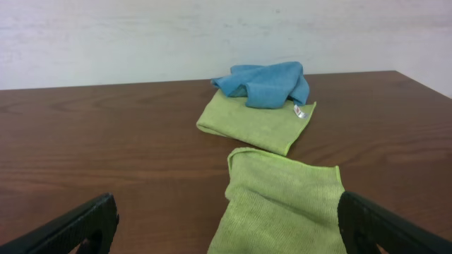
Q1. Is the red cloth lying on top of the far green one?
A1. No, that cloth is blue.

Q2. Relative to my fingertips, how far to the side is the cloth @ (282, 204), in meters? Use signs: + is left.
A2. -0.07

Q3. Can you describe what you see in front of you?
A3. I see a dark brown wooden table with two light green cloths and a crumpled blue cloth on it, a pale wall behind, and my two dark gripper fingers at the lower edges.

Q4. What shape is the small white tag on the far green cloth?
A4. The tag is a small, narrow rectangle.

